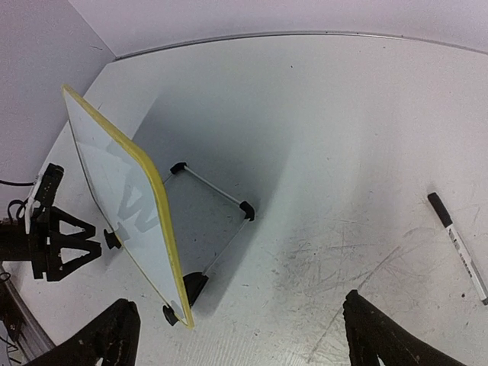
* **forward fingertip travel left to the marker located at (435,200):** 142 millimeters
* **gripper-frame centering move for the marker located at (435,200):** right by 217 millimeters and down by 33 millimeters
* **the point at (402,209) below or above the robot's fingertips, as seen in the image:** above
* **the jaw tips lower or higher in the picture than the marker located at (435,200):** lower
